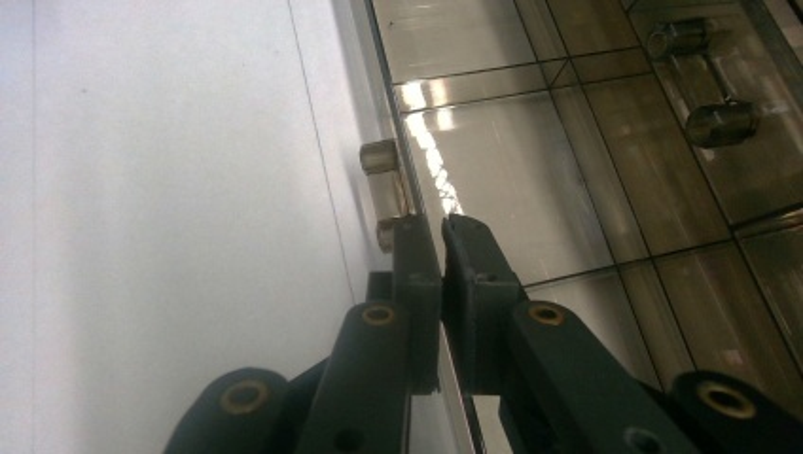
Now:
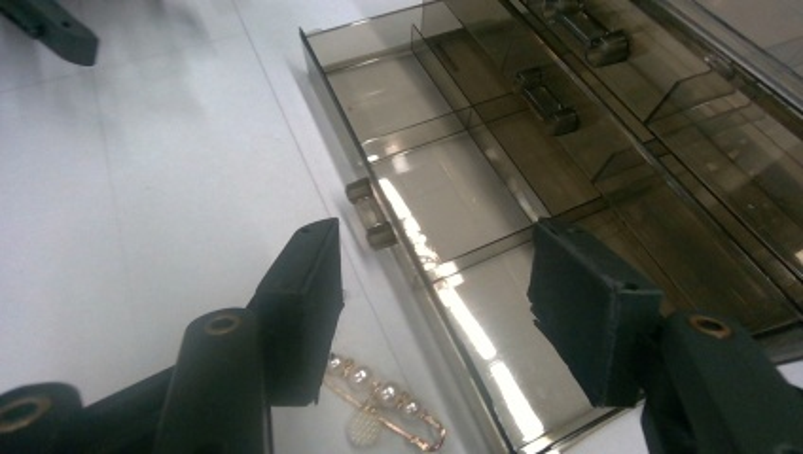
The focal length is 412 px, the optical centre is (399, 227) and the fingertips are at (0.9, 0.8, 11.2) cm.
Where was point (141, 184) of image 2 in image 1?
[75, 82]
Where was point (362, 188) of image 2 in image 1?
[386, 156]
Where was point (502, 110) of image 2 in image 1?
[610, 70]
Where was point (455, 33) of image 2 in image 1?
out of view
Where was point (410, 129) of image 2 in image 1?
[467, 76]
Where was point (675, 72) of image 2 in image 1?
out of view
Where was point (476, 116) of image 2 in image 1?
[570, 73]
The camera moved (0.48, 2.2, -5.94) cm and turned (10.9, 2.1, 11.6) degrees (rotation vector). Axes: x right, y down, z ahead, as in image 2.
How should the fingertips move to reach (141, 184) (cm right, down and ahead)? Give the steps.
Match in image 1: (75, 82)
Lens distortion: small
Without the rotation = (75, 82) rotated by (-10.9, -2.1, -11.6) degrees = (46, 230)
Shift in x = 46 - 141 = -95 px
Pixels from centre = 46 - 399 = -353 px
Depth = (focal length · move right - pixels from centre · move ahead) / shift = (412 · 0.48 - (-353) · (-5.94)) / (-95) = (197.76 - 2096.82) / (-95) = -1899.06 / (-95) = 20.0 cm
Right of the camera ≈ -12.7 cm
Down from the camera ≈ -2.1 cm
Offset = (right, down, depth) - fingertips = (-12.7, -2.1, 20.0) - (0.9, 0.8, 11.2) = (-13.6, -2.9, 8.8) cm
Would closing now pinch that exact spot? no
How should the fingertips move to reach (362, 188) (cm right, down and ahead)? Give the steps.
Match in image 1: (386, 156)
Lens distortion: small
Without the rotation = (386, 156) rotated by (-10.9, -2.1, -11.6) degrees = (365, 240)
Shift in y = 240 - 188 = 52 px
Pixels from centre = 240 - 227 = 13 px
Depth = (focal length · move down - pixels from centre · move ahead) / shift = (412 · 2.2 - 13 · (-5.94)) / 52 = (906.4 - (-77.22)) / 52 = 983.62 / 52 = 18.9 cm
Right of the camera = (x - centre x) · depth / focal length = (362 - 399) · 18.9 / 412 = -1.7 cm
Down from the camera = (y - centre y) · depth / focal length = (188 - 227) · 18.9 / 412 = -1.8 cm
Offset = (right, down, depth) - fingertips = (-1.7, -1.8, 18.9) - (0.9, 0.8, 11.2) = (-2.6, -2.6, 7.7) cm
Would closing now pinch that exact spot? no
